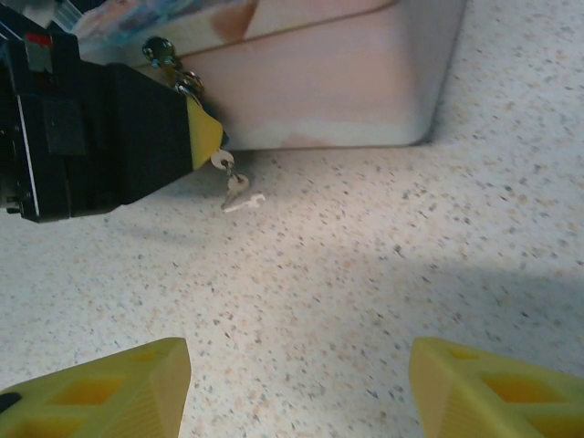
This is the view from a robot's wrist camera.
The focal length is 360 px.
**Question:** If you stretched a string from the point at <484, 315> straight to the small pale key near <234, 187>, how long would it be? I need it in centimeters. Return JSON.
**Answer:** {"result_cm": 16.8}

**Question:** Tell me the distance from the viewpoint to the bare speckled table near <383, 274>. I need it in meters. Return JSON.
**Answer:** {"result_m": 0.177}

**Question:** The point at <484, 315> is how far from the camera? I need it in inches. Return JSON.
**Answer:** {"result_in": 5.9}

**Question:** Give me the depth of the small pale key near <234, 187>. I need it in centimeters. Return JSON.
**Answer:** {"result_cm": 24.7}

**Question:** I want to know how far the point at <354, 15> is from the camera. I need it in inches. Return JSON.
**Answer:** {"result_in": 5.3}

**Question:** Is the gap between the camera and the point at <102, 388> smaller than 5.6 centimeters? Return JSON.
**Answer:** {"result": false}

